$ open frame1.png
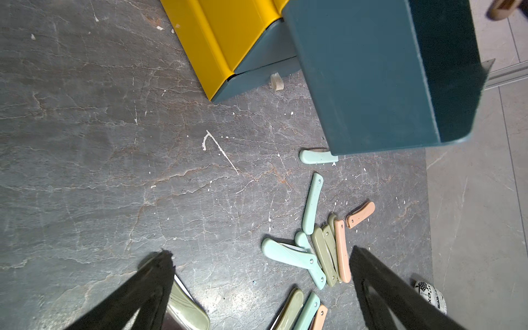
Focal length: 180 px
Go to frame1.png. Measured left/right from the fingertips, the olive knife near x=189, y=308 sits 7.9 centimeters left.
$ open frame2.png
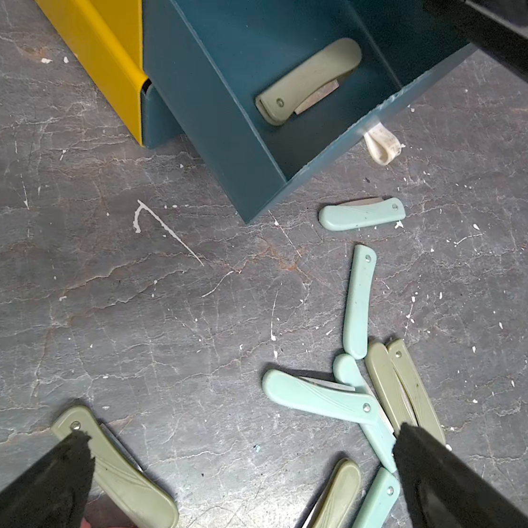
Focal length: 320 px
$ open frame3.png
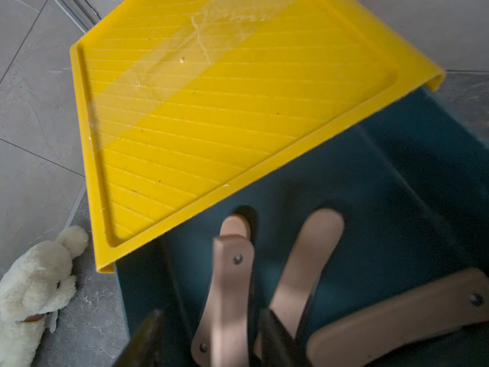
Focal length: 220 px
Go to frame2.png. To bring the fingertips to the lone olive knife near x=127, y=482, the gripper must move 7.6 centimeters left, 11.6 centimeters down and 6.2 centimeters forward.
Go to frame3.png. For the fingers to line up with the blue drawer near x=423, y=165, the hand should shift 11.0 centimeters right.
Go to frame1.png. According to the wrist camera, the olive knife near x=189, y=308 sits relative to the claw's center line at 13.4 centimeters down.
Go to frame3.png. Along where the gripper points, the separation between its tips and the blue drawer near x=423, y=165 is 4.9 centimeters.
